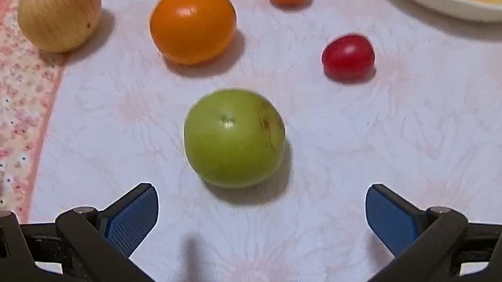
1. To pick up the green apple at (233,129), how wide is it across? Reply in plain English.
The true width of the green apple at (233,129) is 5.1 centimetres.
